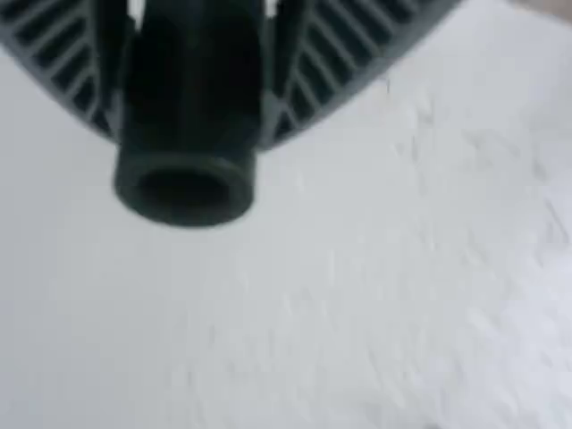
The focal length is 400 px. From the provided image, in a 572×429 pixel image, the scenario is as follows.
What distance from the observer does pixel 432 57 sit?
23.8 centimetres

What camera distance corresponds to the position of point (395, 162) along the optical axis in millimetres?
251

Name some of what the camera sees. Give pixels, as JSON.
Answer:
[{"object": "black sleeve", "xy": [183, 183]}]
